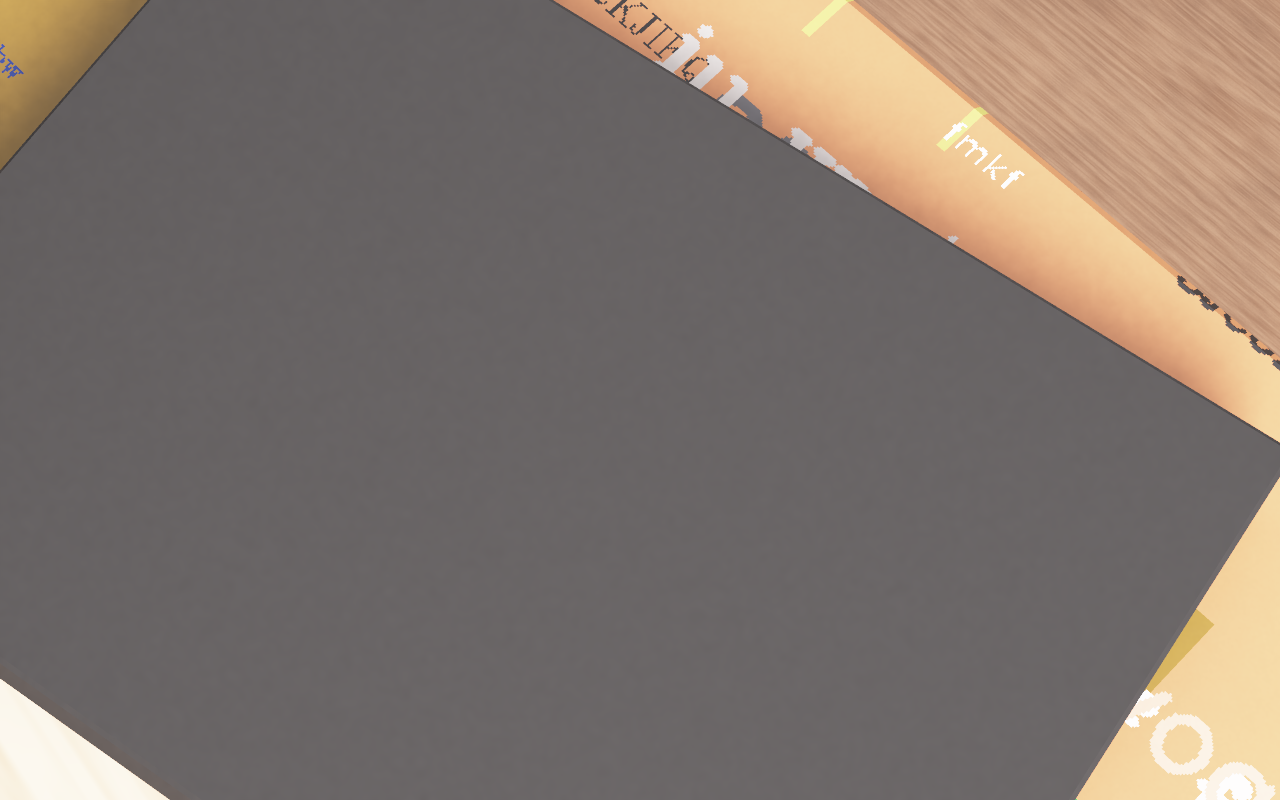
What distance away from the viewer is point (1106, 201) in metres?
1.234

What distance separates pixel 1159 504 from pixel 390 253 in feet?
0.418

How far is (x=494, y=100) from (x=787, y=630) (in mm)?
101

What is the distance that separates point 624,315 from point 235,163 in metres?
0.069

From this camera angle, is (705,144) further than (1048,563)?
Yes

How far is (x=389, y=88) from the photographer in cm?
41.9

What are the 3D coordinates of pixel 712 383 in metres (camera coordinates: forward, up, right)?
(0.400, 0.003, 0.011)

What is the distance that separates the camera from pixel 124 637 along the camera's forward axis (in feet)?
1.262

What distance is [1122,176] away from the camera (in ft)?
4.064

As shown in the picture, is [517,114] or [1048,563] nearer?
[1048,563]

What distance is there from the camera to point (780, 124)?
0.447 m

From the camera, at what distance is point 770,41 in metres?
0.453

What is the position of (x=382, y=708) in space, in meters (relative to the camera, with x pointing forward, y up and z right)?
(0.381, -0.046, -0.038)

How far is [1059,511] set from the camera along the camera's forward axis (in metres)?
0.392

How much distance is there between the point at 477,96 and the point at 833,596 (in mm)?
102

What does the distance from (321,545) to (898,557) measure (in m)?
0.088

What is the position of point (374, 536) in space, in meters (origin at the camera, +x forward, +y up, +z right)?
(0.391, -0.021, -0.041)

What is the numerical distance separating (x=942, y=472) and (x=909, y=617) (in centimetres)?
2.4

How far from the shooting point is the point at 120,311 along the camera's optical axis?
1.326ft

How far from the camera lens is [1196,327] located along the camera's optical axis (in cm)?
43.3
